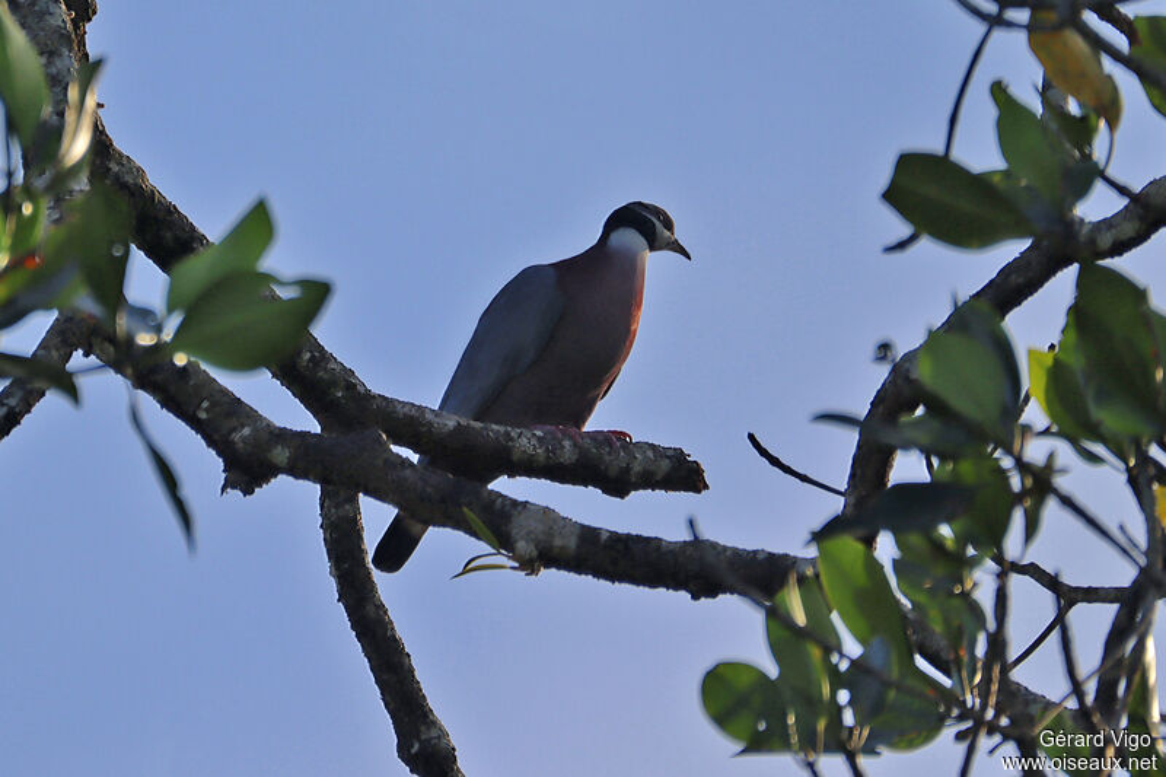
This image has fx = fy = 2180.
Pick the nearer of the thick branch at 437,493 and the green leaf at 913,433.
the green leaf
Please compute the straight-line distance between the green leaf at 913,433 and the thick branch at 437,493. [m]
0.587 m
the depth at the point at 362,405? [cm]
215.4 cm
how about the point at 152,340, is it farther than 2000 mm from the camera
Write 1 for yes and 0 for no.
0
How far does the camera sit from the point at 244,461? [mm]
1898 mm
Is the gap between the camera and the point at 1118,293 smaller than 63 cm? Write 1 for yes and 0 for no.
0
